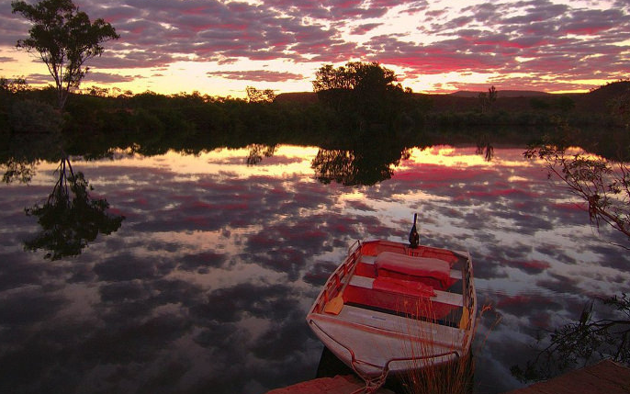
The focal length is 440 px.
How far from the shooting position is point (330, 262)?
11171 mm

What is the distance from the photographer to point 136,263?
422 inches

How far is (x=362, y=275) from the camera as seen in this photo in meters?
9.32

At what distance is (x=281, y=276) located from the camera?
10101mm

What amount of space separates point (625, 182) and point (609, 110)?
1.52 m

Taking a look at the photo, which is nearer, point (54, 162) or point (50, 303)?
point (50, 303)

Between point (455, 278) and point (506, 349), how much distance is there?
1.84 metres

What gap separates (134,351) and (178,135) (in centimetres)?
5477

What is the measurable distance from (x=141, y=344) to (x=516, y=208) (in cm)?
1547

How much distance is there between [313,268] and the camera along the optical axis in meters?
10.7

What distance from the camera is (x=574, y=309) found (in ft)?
29.0

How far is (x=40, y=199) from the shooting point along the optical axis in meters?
17.2

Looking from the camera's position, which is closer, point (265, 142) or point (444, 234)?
point (444, 234)

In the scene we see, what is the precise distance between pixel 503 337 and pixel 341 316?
2934 millimetres

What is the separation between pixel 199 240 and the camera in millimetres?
12727

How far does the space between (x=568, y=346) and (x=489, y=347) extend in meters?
1.34

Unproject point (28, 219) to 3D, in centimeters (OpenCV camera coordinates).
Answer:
(-942, 73, 1437)

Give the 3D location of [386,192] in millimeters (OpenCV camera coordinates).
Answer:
(3306, -218, 20675)

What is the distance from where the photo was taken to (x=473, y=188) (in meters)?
22.2

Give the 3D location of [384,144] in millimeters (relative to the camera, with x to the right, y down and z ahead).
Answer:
(7890, -5977, 50524)

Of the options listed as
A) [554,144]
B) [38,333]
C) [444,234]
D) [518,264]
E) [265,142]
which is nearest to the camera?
[38,333]

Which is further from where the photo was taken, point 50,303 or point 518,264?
point 518,264

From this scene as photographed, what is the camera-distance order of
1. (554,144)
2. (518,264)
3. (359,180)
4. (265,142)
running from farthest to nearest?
(265,142), (359,180), (518,264), (554,144)
